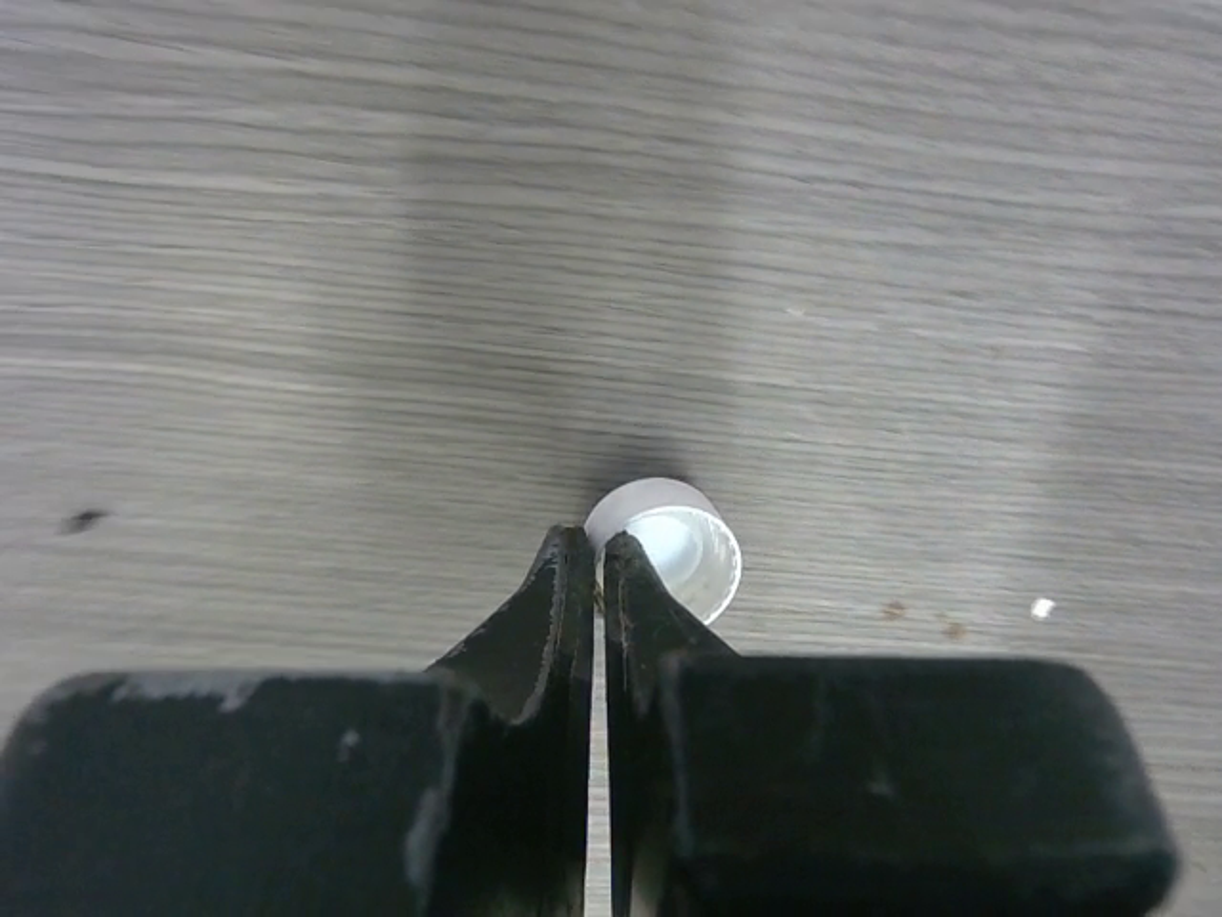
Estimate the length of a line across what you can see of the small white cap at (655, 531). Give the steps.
Actual span ≈ 3.4 cm
Opposite edges: (598, 502), (740, 576)
Span in the image = √((740 - 598)² + (576 - 502)²) = 160 px
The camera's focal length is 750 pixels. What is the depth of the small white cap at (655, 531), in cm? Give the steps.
Depth = focal length · actual span / span in the image = 750 · 3.4 / 160 = 15.9 cm
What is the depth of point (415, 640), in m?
0.169
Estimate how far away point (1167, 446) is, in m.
0.164
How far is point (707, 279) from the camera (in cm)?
14.6
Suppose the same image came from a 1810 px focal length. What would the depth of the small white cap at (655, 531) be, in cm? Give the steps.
Depth = focal length · actual span / span in the image = 1810 · 3.4 / 160 = 38.5 cm
